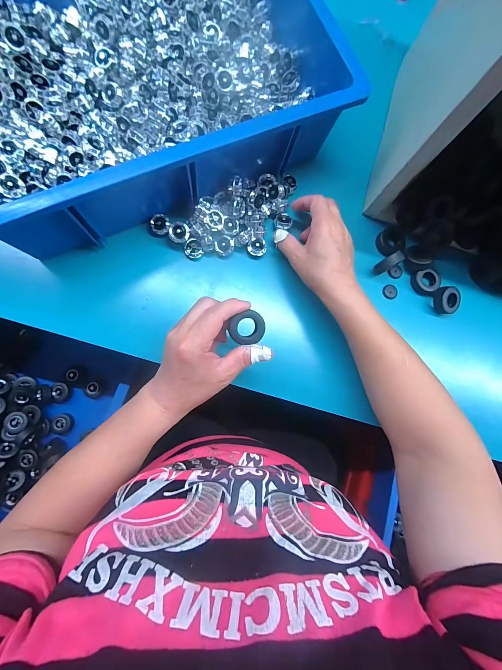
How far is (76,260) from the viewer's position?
368mm

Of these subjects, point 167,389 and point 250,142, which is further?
point 250,142

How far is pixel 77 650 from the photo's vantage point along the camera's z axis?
0.505ft

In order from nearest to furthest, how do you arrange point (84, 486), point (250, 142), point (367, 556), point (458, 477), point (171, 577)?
point (171, 577) < point (367, 556) < point (458, 477) < point (84, 486) < point (250, 142)

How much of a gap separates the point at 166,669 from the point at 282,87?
0.605m

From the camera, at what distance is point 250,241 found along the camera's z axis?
37.4cm

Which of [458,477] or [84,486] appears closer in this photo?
[458,477]

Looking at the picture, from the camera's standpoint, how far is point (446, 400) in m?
0.289

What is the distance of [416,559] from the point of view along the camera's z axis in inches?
9.72

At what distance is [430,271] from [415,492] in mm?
289

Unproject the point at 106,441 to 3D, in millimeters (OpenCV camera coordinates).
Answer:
(-150, 111, 295)

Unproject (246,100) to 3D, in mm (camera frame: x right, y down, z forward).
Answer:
(-6, -316, 383)

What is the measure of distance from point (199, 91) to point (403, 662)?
558 mm

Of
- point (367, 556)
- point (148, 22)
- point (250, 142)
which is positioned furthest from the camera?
point (148, 22)

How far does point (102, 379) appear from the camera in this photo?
1.804 ft

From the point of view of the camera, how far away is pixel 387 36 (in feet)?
1.593

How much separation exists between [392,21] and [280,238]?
19.33 inches

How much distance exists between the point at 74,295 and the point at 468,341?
1.866 feet

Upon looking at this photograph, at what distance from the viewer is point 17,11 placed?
0.333m

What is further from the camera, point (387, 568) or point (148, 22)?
point (148, 22)

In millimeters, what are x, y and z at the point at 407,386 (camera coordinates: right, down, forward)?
(162, 53, 294)

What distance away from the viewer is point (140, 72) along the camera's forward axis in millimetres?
354

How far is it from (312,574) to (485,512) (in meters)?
0.158
